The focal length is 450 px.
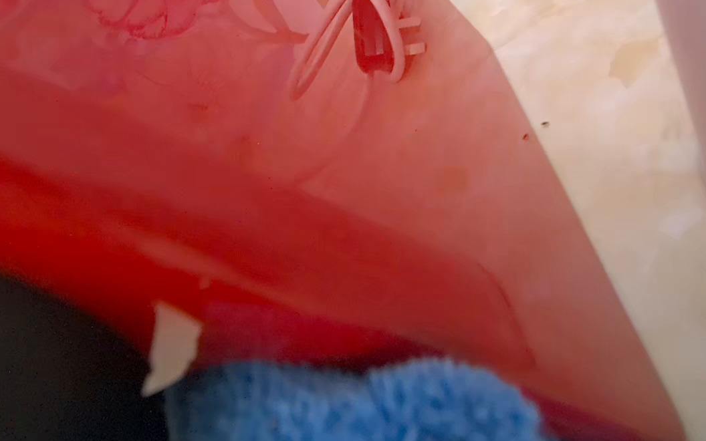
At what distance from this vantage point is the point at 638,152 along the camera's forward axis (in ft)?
0.519

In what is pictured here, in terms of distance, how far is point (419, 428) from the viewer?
0.053 m

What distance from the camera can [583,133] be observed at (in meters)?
0.173

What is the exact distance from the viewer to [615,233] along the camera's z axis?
155 mm

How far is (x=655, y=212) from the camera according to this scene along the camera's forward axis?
14.9 cm

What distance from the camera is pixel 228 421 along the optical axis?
2.13 inches

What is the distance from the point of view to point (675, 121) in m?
0.153

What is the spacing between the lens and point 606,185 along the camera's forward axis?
0.162m

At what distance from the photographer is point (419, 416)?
0.175ft
